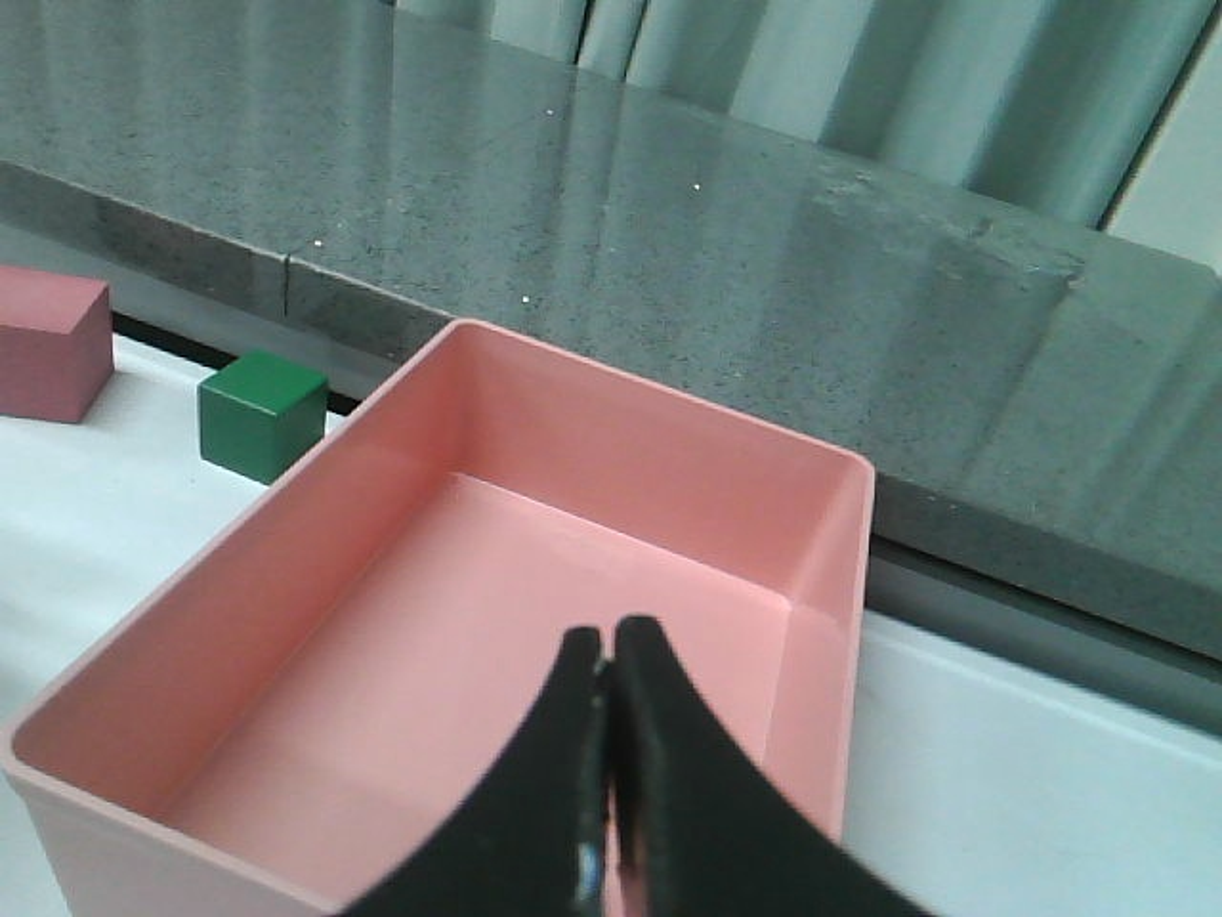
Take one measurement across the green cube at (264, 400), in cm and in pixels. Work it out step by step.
True span ≈ 6.7 cm
Edges: (236, 470), (281, 358)
Span in the image = √((281 − 236)² + (470 − 358)²) = 121 px
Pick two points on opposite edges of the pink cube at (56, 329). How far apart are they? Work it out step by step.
True span ≈ 8.3 cm
Edges: (56, 274), (56, 419)
Span in the image = 419 − 274 = 145 px
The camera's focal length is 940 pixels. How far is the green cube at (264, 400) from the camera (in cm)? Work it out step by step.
Distance from the camera = focal length × true span / span in the image = 940 × 6.7 / 121 = 52.0 cm
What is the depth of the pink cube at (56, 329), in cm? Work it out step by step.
Distance from the camera = focal length × true span / span in the image = 940 × 8.3 / 145 = 53.8 cm
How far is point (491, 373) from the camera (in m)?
0.524
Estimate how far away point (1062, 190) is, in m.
1.039
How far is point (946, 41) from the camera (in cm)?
102.0
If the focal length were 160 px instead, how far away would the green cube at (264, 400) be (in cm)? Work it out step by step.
Distance from the camera = focal length × true span / span in the image = 160 × 6.7 / 121 = 8.9 cm
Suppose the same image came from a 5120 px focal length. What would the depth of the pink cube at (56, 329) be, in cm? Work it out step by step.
Distance from the camera = focal length × true span / span in the image = 5120 × 8.3 / 145 = 293.1 cm
